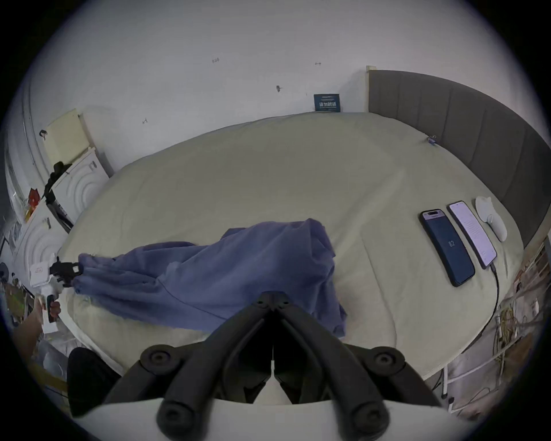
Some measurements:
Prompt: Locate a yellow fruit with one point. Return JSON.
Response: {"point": null}

Prompt: Pixel [146, 228] — depth? Answer in centimetres. Return JSON.
Response: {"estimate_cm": 31}

Prompt: Is it pixel [369, 186] or pixel [294, 241] that's farther from the camera? Return JSON.
Response: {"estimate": "pixel [369, 186]"}

Prompt: Locate a bed with one point. Return JSON.
Response: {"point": [268, 166]}

